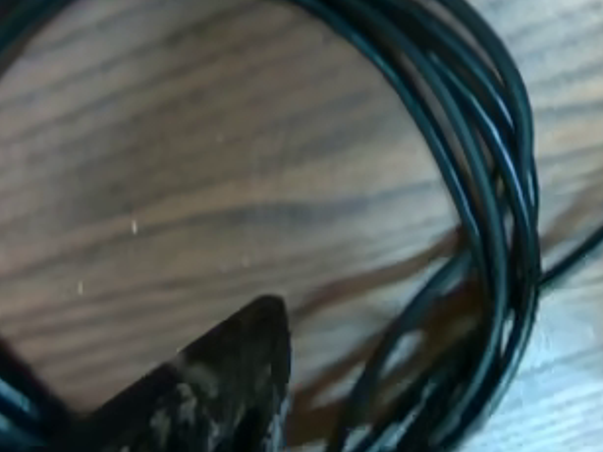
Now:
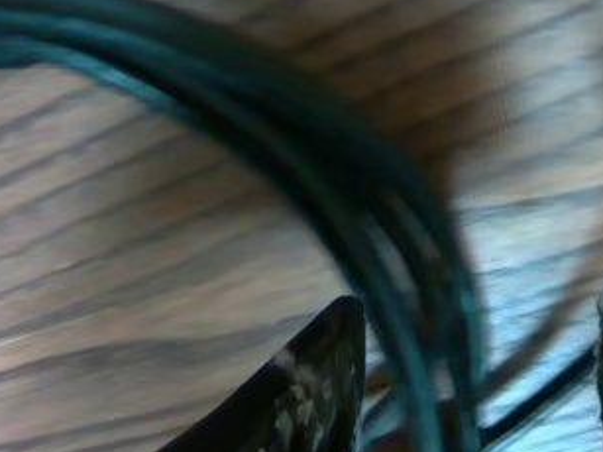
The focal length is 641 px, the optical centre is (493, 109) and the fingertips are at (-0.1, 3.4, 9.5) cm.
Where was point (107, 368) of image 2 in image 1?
[246, 223]
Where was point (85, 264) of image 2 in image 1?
[238, 140]
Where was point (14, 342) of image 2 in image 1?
[177, 200]
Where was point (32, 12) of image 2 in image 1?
out of view
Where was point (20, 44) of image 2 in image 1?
out of view
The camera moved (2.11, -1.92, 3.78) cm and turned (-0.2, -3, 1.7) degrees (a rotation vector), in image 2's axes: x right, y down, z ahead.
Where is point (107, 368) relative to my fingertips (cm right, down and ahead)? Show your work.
Match in image 1: (246, 223)
Lens distortion: small
Without the rotation = (246, 223) rotated by (0.2, 3, -1.7) degrees = (287, 225)
Parallax in x = 287 − 107 = 180 px
Pixels from centre = 287 − 493 = -206 px
Depth = (focal length × move right − pixels from centre × move ahead) ÷ parallax = (641 × 2.11 − (-206) × 3.78) ÷ 180 = (1352.51 − (-778.68)) ÷ 180 = 2131.19 ÷ 180 = 11.8 cm
Right of the camera = (x − centre x) × depth ÷ focal length = (107 − 493) × 11.8 ÷ 641 = -7.1 cm
Down from the camera = (y − centre y) × depth ÷ focal length = (368 − 109) × 11.8 ÷ 641 = 4.8 cm
From the fingertips = (right, down, depth) − fingertips = (-7.1, 4.8, 11.8) − (-0.1, 3.4, 9.5) = (-7.0, 1.4, 2.3) cm
Between the fingers? no
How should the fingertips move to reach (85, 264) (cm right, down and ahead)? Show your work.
Match in image 1: (238, 140)
Lens distortion: small
Without the rotation = (238, 140) rotated by (0.2, 3, -1.7) degrees = (277, 144)
Parallax in x = 277 − 85 = 192 px
Pixels from centre = 277 − 493 = -216 px
Depth = (focal length × move right − pixels from centre × move ahead) ÷ parallax = (641 × 2.11 − (-216) × 3.78) ÷ 192 = (1352.51 − (-816.48)) ÷ 192 = 2168.99 ÷ 192 = 11.3 cm
Right of the camera = (x − centre x) × depth ÷ focal length = (85 − 493) × 11.3 ÷ 641 = -7.2 cm
Down from the camera = (y − centre y) × depth ÷ focal length = (264 − 109) × 11.3 ÷ 641 = 2.7 cm
From the fingertips = (right, down, depth) − fingertips = (-7.2, 2.7, 11.3) − (-0.1, 3.4, 9.5) = (-7.1, -0.7, 1.8) cm
Between the fingers? no
